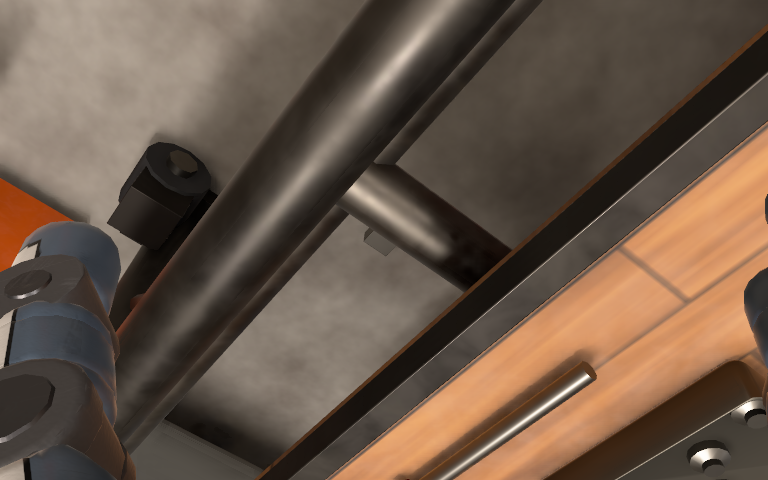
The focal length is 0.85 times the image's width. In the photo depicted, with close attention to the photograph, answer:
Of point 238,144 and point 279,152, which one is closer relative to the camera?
point 279,152

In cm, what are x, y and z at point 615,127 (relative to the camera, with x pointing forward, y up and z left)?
(146.0, 25.0, -51.4)

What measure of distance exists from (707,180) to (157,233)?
3.835 ft

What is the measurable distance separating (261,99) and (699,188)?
3.678 feet

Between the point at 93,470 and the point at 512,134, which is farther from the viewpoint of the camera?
the point at 512,134

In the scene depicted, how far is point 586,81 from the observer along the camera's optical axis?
1.41 m

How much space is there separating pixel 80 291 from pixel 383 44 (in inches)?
15.99

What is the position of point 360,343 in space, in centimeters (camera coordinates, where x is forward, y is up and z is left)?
(185.7, -29.2, 6.6)

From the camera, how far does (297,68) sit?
142.1 cm

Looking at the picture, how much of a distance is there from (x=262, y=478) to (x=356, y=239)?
38.27 inches

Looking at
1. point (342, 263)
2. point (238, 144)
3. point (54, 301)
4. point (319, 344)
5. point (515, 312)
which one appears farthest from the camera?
point (319, 344)

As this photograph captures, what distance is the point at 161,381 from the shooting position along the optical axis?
0.70 metres

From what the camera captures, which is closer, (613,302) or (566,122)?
(613,302)

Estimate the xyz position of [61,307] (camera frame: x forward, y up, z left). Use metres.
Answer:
(0.112, -0.011, 0.055)

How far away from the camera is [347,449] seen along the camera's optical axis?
0.64 metres

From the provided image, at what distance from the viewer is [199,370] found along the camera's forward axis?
0.82 meters

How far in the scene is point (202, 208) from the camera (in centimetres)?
157.3

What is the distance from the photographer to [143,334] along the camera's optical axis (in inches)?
26.34

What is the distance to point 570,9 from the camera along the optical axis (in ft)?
4.35

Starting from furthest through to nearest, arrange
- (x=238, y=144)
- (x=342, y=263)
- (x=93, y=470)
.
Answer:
(x=342, y=263) > (x=238, y=144) > (x=93, y=470)

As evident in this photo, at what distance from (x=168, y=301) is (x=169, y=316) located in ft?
0.05

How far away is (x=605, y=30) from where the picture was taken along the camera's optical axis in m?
1.34

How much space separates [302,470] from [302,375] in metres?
1.30
